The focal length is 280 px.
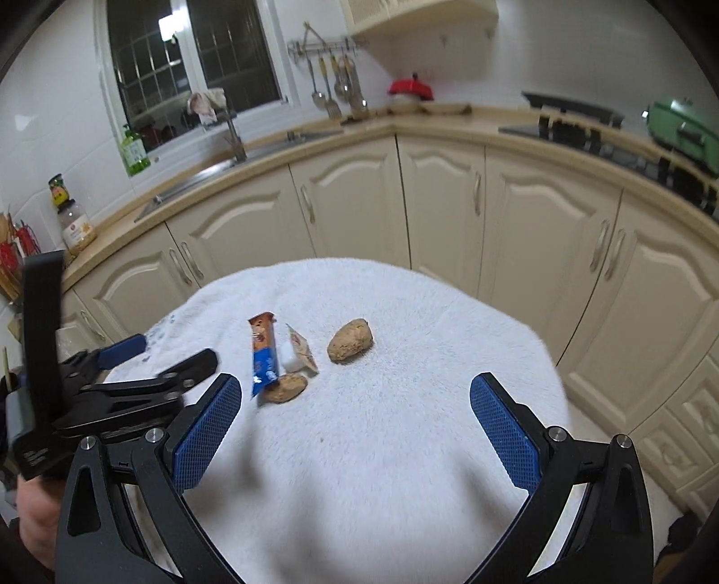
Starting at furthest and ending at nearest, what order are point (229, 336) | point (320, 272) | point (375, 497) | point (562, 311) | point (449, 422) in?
point (562, 311) → point (320, 272) → point (229, 336) → point (449, 422) → point (375, 497)

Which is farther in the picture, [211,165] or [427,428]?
[211,165]

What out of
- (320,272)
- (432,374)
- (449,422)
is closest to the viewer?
(449,422)

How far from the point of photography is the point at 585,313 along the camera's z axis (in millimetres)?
565

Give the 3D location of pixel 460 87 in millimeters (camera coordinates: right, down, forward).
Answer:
(552, -1056, 1036)

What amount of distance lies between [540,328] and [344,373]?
0.807 metres

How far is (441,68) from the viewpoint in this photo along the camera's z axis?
1044 mm

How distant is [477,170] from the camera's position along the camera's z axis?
69.8 centimetres

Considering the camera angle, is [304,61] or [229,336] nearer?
[229,336]

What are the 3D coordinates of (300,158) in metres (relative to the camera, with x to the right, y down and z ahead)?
(-0.163, -0.433, 0.796)

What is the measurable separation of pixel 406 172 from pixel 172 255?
87.8 cm

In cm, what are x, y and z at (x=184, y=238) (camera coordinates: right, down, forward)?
(-51.1, -17.2, 72.5)

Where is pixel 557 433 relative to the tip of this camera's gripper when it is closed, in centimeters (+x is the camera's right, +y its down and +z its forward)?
(6.4, 0.8, -6.7)

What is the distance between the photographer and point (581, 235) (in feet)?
1.617

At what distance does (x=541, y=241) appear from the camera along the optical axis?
620 millimetres

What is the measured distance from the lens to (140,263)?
67.3 cm

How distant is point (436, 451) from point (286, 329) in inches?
7.42

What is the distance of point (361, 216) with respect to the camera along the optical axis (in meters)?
1.026

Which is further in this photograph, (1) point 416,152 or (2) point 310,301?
(1) point 416,152

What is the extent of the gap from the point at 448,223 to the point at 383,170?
1.034ft

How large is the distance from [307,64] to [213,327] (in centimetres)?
147.2

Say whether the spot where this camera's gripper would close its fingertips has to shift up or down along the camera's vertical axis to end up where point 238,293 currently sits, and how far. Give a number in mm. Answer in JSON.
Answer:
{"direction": "up", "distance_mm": 39}

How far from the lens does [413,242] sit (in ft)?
3.880

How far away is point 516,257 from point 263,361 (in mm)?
783

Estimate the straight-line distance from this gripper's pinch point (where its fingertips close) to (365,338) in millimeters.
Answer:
111

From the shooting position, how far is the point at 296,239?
937 millimetres

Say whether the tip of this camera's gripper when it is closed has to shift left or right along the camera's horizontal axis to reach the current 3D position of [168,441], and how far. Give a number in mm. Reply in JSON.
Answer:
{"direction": "left", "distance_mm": 57}
